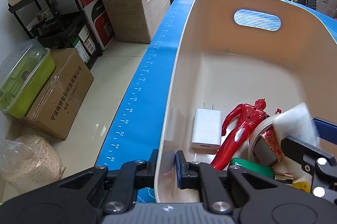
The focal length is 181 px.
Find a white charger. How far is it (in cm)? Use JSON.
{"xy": [207, 128], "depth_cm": 21.2}
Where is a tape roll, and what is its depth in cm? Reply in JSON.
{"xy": [264, 124], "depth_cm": 17.0}
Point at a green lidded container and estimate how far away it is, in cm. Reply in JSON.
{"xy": [20, 84], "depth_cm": 56.4}
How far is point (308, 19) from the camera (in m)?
0.188
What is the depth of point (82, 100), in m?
0.851
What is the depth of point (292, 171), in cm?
16.3
